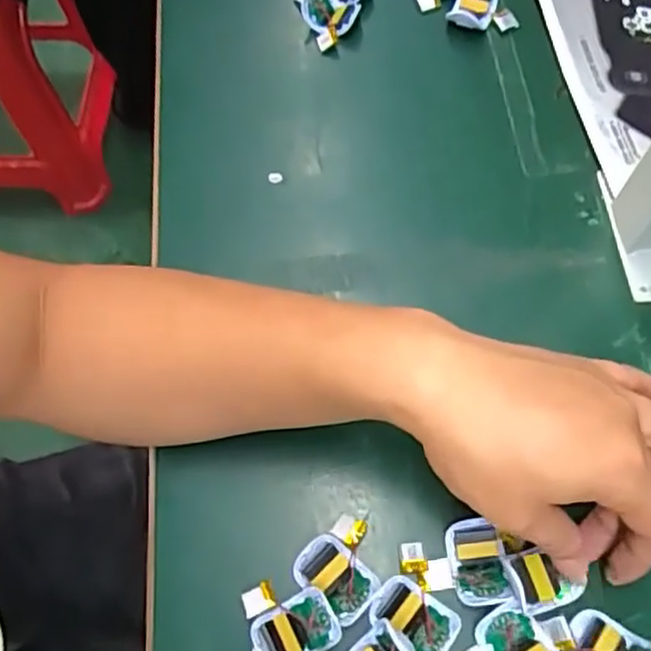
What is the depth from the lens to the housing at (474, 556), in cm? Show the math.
Opposite edges: (467, 518), (488, 607)
Real size parallel to the image plane ≈ 4.7 cm
Apparent size = √((488 - 467)² + (607 - 518)²) = 91 px
Focal length ≈ 680 px
Distance = focal length · real size / apparent size = 680 · 4.7 / 91 = 35.1 cm
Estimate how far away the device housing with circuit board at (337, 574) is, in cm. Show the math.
Opposite edges: (304, 547), (366, 609)
Real size parallel to the image plane ≈ 4.5 cm
Apparent size = √((366 - 304)² + (609 - 547)²) = 88 px
Distance = focal length · real size / apparent size = 680 · 4.5 / 88 = 34.8 cm
